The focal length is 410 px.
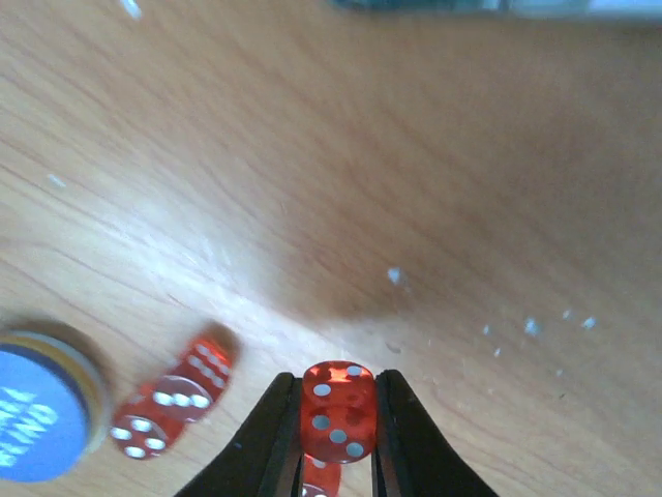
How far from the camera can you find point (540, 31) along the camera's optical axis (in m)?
0.09

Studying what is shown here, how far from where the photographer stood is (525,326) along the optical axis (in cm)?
11.3

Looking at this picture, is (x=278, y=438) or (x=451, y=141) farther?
(x=451, y=141)

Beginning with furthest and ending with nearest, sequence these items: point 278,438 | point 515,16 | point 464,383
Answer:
point 464,383 → point 515,16 → point 278,438

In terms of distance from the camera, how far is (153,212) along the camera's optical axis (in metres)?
0.11

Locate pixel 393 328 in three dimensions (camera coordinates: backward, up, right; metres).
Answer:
(-0.115, -0.023, 0.018)

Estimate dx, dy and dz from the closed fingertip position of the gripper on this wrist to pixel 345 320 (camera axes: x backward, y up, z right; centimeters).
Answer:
(-2.0, 1.3, 0.3)

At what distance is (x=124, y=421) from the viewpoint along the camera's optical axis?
0.11 m

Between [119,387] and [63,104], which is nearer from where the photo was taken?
[63,104]

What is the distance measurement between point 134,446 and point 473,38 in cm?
13.8

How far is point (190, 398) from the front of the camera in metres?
0.11

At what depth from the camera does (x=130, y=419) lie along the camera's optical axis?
0.11 metres

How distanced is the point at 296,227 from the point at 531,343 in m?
0.07

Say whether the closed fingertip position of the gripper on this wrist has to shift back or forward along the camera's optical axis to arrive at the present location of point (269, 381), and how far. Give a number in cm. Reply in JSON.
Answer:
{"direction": "forward", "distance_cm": 2.7}

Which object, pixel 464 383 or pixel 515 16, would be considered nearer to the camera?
pixel 515 16

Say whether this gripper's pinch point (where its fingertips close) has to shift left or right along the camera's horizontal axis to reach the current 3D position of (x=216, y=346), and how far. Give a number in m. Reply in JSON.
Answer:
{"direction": "left", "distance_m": 0.035}

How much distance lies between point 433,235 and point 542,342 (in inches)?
1.78

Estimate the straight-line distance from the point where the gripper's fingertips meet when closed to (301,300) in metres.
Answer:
0.03

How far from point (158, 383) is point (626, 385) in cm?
13.2

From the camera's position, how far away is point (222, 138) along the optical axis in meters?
0.10

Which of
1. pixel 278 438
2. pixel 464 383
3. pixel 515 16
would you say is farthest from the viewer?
pixel 464 383

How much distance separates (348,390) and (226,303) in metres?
0.05

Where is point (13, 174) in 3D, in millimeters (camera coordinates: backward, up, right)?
(-108, 20, -85)

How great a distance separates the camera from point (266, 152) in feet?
0.34

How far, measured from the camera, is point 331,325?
0.380 feet

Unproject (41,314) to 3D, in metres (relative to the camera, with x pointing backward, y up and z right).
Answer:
(-0.120, -0.020, -0.087)
